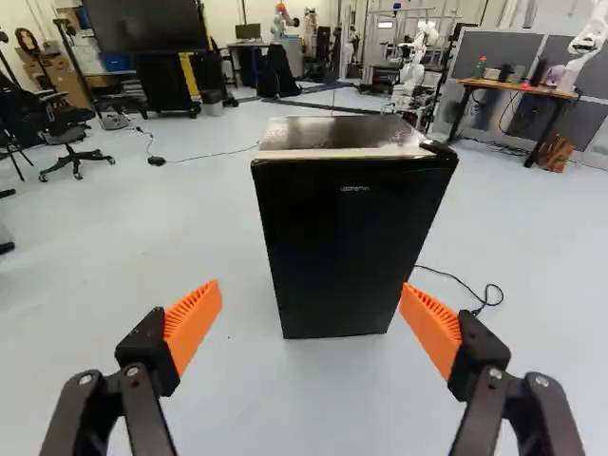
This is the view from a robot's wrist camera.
The width across the small black fridge seen at 348,241 works out to 1.5 feet.
Taking its longest dimension, the small black fridge seen at 348,241 measures about 2.9 feet.
Straight-line distance, the office chair seen at 69,133 to the small black fridge seen at 348,241: 9.7 feet.
Of the large screen seen at 147,27 and the small black fridge seen at 348,241, the more remote from the camera is the large screen.
The distance from the camera to the office chair seen at 69,133 is 6.8 feet.
